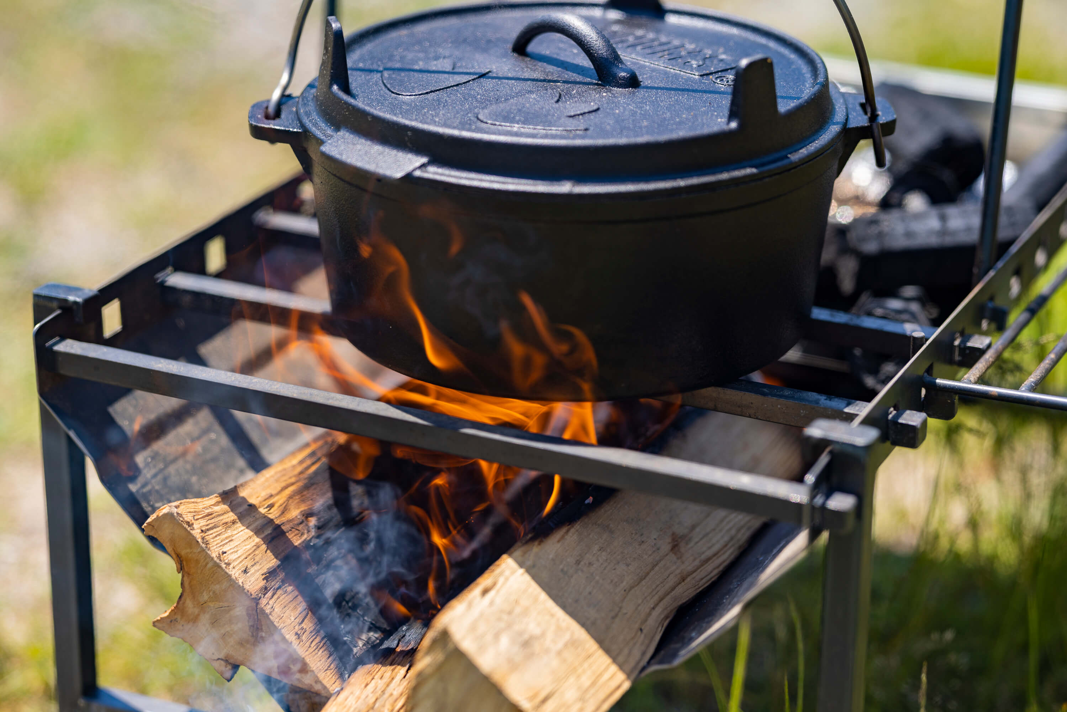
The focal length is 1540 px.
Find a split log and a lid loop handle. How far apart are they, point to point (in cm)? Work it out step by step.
Split log: at (268, 574), depth ≈ 79.8 cm
Lid loop handle: at (587, 45), depth ≈ 77.3 cm
Difference in the image plane ≈ 31.5 cm
Depth difference = 79.8 - 77.3 = 2.5 cm
Distance = √(difference in the image plane² + depth difference²) = √(31.5² + 2.5²) = 31.6 cm
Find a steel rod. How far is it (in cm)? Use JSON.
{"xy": [450, 434], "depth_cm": 74.7}
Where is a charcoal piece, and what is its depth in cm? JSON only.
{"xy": [914, 246], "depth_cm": 105.3}
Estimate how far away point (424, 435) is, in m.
0.754
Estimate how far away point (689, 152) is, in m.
0.713
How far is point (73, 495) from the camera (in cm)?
83.8
